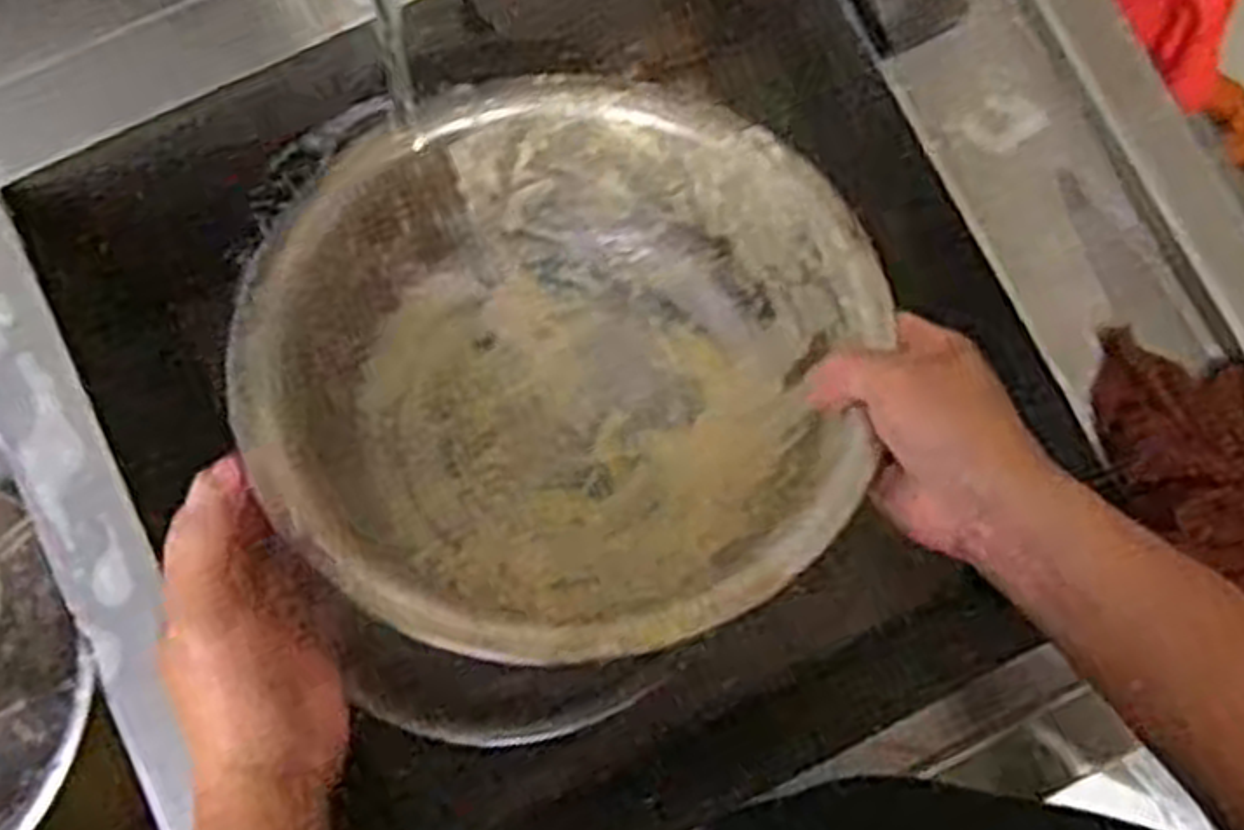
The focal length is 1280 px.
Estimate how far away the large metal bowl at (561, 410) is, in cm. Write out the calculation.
Opposite edges: (224, 351), (888, 346)
Physical size ≈ 34.2 cm
Apparent size = sqrt((888 - 224)^2 + (351 - 346)^2) = 664 px
Depth = focal length * physical size / apparent size = 1280 * 34.2 / 664 = 65.9 cm
